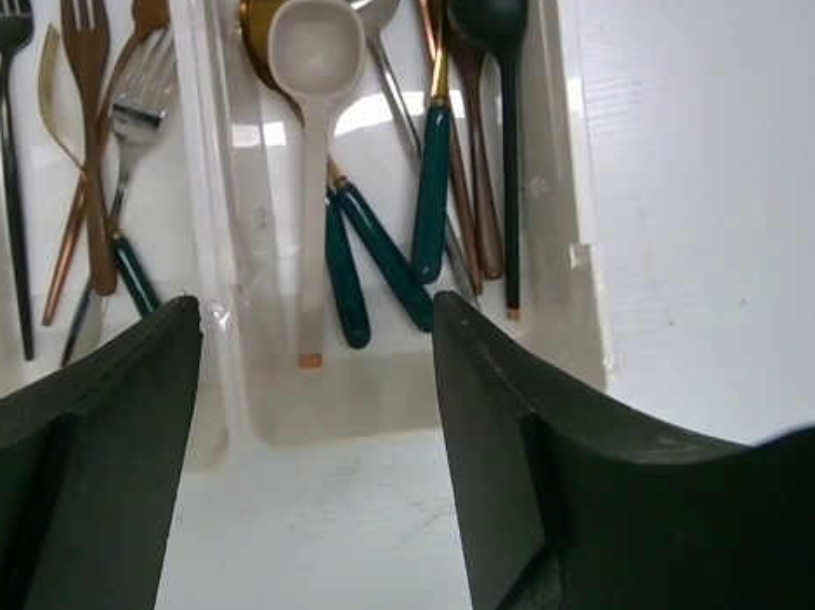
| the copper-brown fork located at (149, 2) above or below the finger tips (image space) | Above. |
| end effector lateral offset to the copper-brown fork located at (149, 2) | Left: 8.5 centimetres. |
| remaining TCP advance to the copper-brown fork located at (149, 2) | 21.1 centimetres. |
